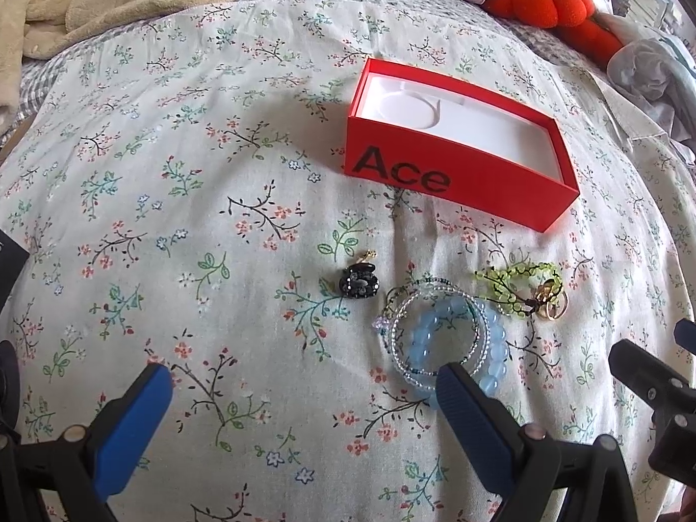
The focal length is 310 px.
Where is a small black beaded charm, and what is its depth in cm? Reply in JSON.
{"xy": [358, 280], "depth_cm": 18.2}
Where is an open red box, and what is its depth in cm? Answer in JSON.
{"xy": [446, 171], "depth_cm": 19.1}
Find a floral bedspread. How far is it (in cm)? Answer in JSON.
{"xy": [193, 171], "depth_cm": 23.2}
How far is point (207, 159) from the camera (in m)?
0.237
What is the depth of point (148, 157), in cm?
23.9
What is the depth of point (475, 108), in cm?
20.6
